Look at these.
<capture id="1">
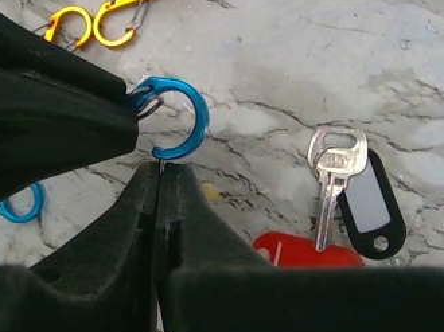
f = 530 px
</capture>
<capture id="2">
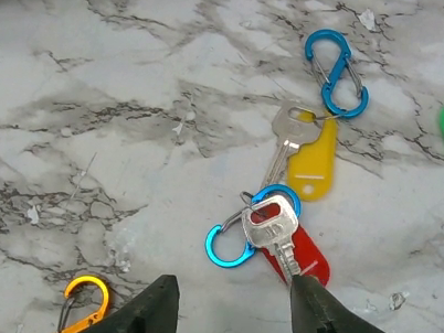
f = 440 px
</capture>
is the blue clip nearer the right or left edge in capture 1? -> left
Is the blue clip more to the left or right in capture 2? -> right
